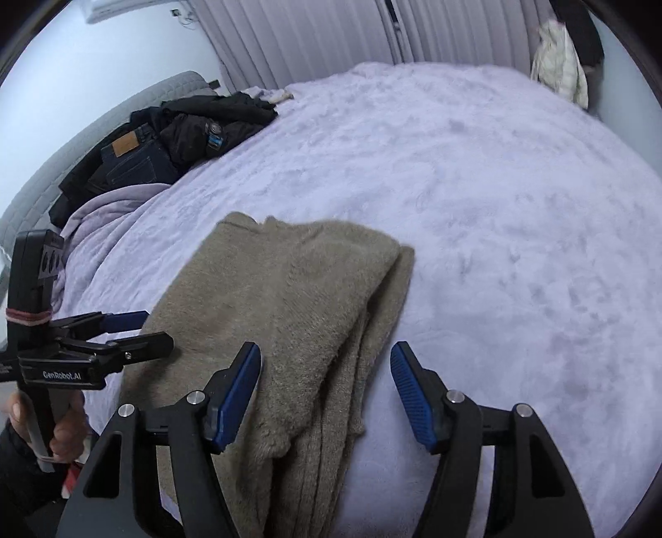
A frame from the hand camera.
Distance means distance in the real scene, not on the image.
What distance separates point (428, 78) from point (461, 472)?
97.7cm
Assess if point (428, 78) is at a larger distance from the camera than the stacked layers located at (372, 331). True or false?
true
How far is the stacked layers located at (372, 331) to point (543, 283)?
15.0cm
